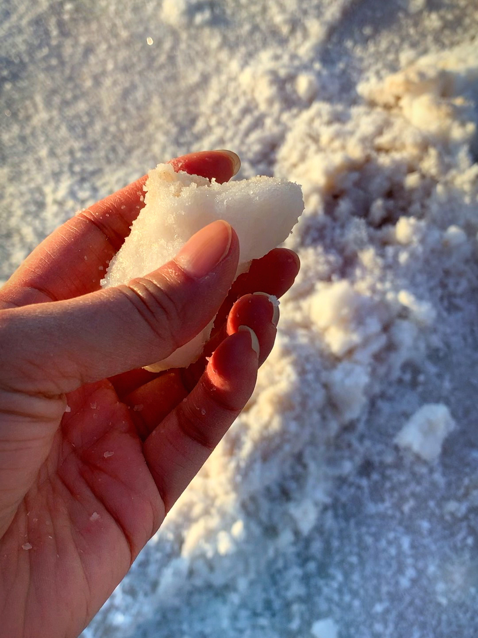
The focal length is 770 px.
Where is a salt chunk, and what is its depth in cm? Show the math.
Pixel: (195, 212)
Edges: (103, 286), (287, 181)
Apparent size = √((287 - 103)² + (286 - 181)²) = 212 px
Physical size ≈ 5.2 cm
Distance from the camera = focal length · physical size / apparent size = 770 · 5.2 / 212 = 18.9 cm
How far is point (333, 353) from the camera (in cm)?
23.2
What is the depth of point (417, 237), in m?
0.25
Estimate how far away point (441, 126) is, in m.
0.26
